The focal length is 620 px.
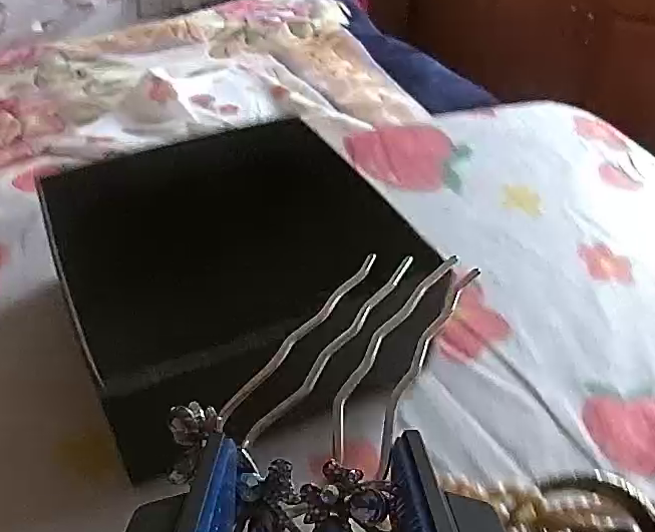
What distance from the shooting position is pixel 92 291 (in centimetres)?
26.8

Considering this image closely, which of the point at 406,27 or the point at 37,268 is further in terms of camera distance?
the point at 406,27

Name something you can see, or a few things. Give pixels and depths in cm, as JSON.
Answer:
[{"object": "wooden sideboard", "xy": [619, 16], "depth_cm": 127.1}, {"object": "blue-jewelled metal hair comb", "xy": [318, 517], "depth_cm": 11.9}, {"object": "open black box", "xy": [238, 256], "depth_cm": 29.4}]

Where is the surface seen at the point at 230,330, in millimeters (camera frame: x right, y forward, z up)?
(-41, 259, -27)

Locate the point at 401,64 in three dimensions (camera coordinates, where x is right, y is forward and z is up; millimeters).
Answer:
(147, 1174, 400)

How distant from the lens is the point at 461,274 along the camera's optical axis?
0.304 metres

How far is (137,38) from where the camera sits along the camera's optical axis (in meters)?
1.199

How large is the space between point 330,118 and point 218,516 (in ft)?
2.755

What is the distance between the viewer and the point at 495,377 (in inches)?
10.03

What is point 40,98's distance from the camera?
39.61 inches

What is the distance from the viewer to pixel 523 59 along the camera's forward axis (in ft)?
5.173

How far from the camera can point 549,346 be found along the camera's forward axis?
271mm

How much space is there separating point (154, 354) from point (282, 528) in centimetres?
14.7

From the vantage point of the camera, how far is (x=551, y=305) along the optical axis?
29.2cm

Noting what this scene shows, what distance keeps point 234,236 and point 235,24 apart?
108.8cm

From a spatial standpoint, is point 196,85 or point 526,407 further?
point 196,85

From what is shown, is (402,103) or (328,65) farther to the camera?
(328,65)

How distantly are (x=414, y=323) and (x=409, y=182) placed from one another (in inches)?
6.19
